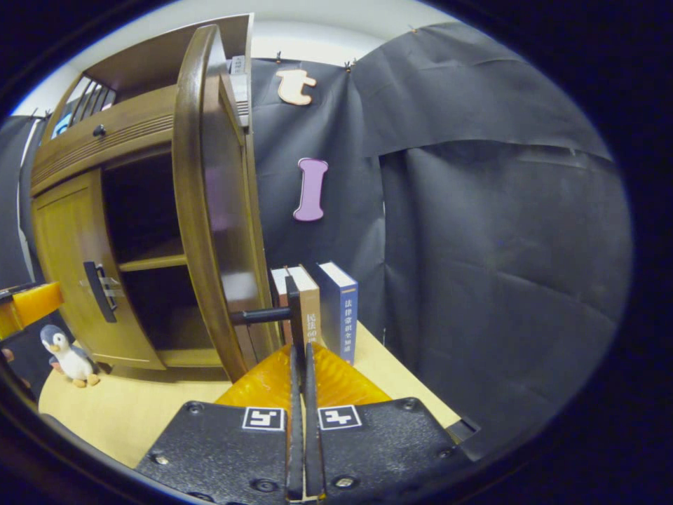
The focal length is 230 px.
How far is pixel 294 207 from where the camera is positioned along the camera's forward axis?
944mm

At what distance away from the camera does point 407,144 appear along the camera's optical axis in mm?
670

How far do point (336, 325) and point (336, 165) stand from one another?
0.79m

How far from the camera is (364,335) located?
25.35 inches

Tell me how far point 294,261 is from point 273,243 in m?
0.14

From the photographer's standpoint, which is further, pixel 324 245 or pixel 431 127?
pixel 324 245

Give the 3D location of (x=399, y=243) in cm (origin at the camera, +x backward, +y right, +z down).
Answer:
(-94.7, 27.4, -4.6)

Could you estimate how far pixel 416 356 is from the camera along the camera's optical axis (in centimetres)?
83.1

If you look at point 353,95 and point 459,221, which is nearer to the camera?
point 459,221

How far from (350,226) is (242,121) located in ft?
2.68

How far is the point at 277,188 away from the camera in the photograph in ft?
2.93

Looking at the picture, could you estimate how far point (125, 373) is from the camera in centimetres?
34.0

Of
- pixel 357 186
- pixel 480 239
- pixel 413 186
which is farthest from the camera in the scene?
pixel 357 186

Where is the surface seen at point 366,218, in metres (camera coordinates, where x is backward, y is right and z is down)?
(-1.064, 0.150, -0.184)

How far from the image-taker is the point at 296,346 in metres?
0.12

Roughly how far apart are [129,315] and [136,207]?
356mm

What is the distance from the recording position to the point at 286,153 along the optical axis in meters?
0.86
